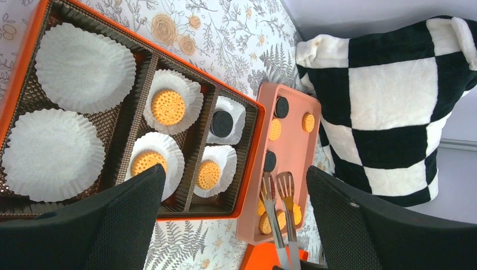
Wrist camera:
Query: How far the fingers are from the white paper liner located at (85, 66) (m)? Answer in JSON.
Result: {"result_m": 0.224}
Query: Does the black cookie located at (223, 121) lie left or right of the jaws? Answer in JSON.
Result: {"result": "left"}
